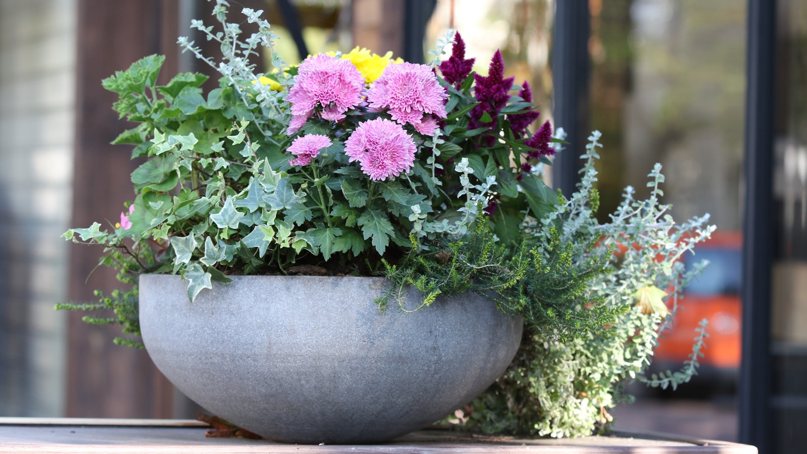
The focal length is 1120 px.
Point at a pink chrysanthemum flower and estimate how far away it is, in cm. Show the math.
Location: (409, 96)
Edge pixels: (376, 80), (445, 114)
Apparent size = sqrt((445 - 376)^2 + (114 - 80)^2) = 77 px
Real size ≈ 7.9 cm
Distance = focal length * real size / apparent size = 1120 * 7.9 / 77 = 114.9 cm
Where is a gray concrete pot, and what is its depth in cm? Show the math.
Location: (324, 355)
Edge pixels: (143, 339), (504, 369)
Apparent size = sqrt((504 - 143)^2 + (369 - 339)^2) = 362 px
Real size ≈ 36.9 cm
Distance = focal length * real size / apparent size = 1120 * 36.9 / 362 = 114.2 cm
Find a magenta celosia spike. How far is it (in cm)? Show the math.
Location: (491, 95)
Edge pixels: (486, 144), (500, 52)
Apparent size = sqrt((500 - 486)^2 + (144 - 52)^2) = 93 px
Real size ≈ 10.2 cm
Distance = focal length * real size / apparent size = 1120 * 10.2 / 93 = 122.8 cm
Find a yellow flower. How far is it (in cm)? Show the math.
Location: (369, 62)
Edge pixels: (329, 53), (402, 62)
Apparent size = sqrt((402 - 329)^2 + (62 - 53)^2) = 74 px
Real size ≈ 8.6 cm
Distance = focal length * real size / apparent size = 1120 * 8.6 / 74 = 130.2 cm
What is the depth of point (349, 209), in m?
1.16
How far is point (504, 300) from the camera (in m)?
1.17
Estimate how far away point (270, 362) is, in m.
1.13
